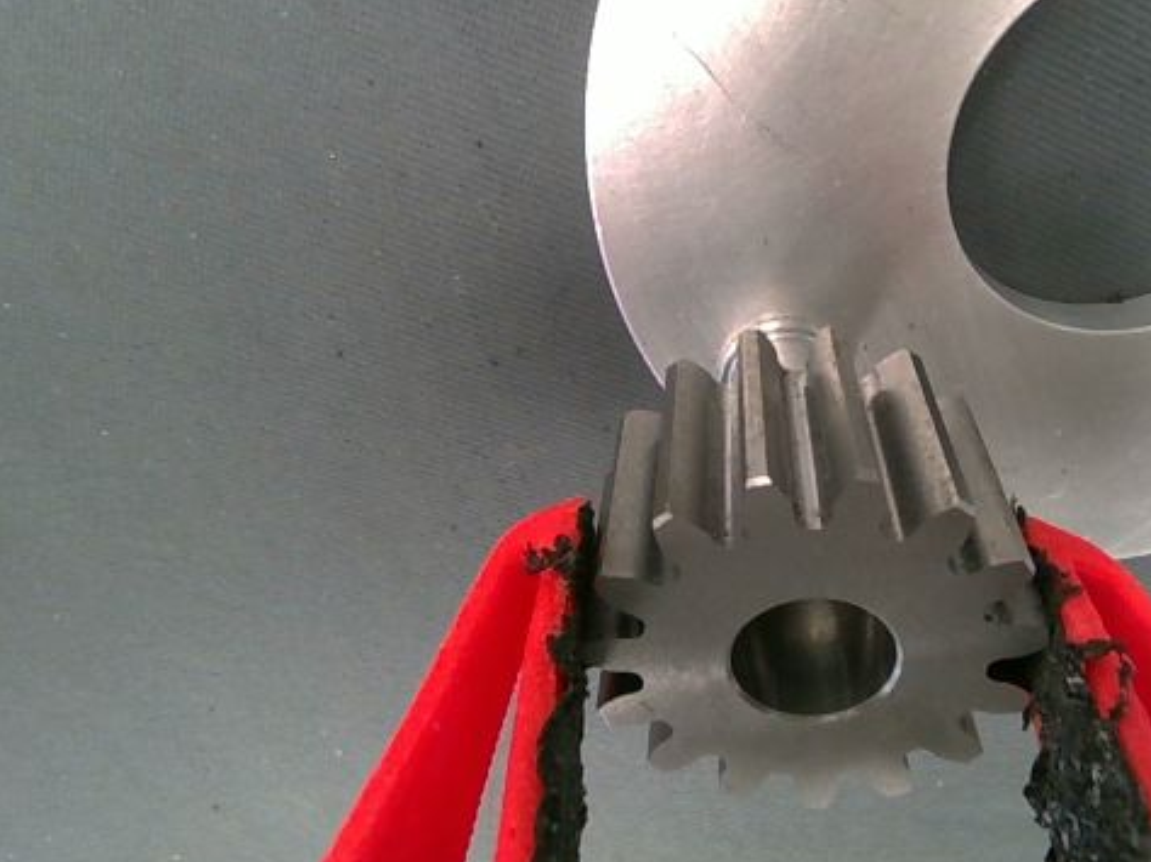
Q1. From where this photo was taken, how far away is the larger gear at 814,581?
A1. 3.1 in

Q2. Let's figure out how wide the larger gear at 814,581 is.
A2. 1.4 in

